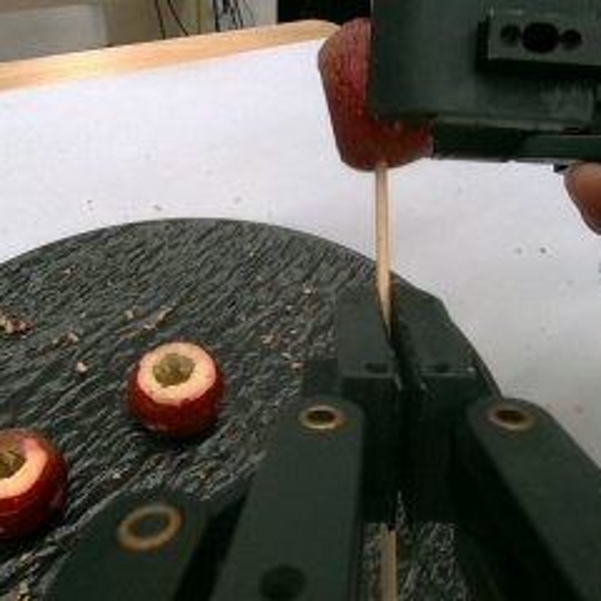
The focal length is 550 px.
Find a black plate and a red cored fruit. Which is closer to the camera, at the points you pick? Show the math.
Black plate: at (226, 284), depth ~ 22.6 cm
Red cored fruit: at (6, 474), depth ~ 14.4 cm
Depths: 14.4 < 22.6
Closer: red cored fruit
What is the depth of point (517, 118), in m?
0.10
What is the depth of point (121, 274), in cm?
21.9
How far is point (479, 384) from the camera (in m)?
0.08
